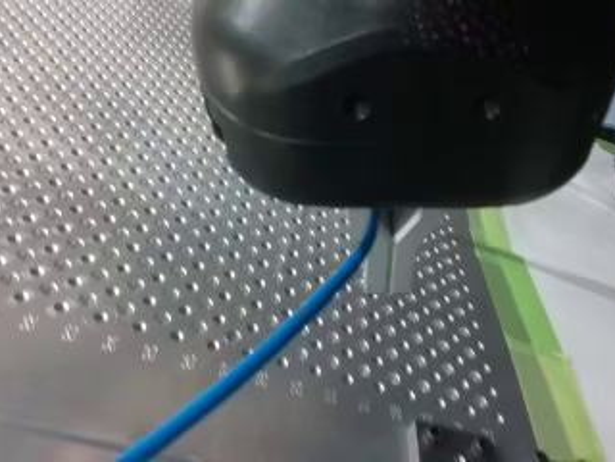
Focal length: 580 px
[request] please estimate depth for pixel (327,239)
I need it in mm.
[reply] I'd say 441 mm.
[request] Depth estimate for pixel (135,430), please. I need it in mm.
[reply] It's about 272 mm away.
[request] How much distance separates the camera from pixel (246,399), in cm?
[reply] Maybe 30.5 cm.
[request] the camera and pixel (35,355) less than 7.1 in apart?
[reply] no
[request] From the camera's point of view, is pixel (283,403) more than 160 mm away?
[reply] yes
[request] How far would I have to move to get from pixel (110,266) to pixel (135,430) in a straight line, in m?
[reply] I get 0.109 m.
